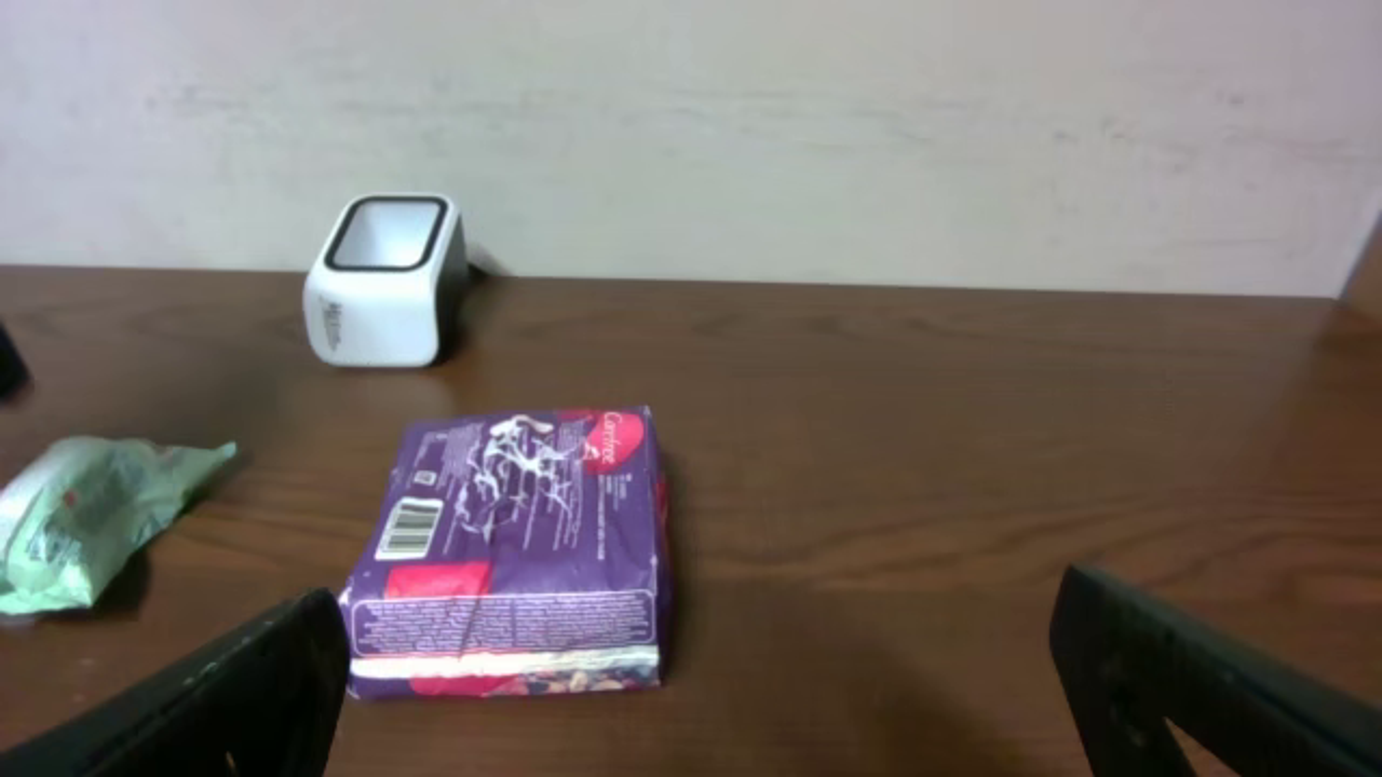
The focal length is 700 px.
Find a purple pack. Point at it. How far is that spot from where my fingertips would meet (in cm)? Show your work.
Where the fingertips would meet: at (683, 643), depth ≈ 9.5 cm
Purple pack: at (506, 594), depth ≈ 24.3 cm
Ahead = object depth - fingertip depth = 24.3 - 9.5 = 14.8 cm
Right of the fingertips ≈ -6.2 cm
Down from the fingertips ≈ 3.8 cm
Total distance = sqrt(ahead^2 + right^2 + down^2) = sqrt(14.8^2 + (-6.2)^2 + 3.8^2) = 16.5 cm
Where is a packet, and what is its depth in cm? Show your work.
Location: (98, 495)
Edges: (42, 457), (137, 547)
Size in the image = sqrt((137 - 42)^2 + (547 - 457)^2) = 131 px
True size ≈ 5.7 cm
Distance from the camera = focal length * true size / size in the image = 700 * 5.7 / 131 = 30.5 cm
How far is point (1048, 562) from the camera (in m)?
0.328
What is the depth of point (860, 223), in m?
0.575
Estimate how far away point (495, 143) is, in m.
0.552
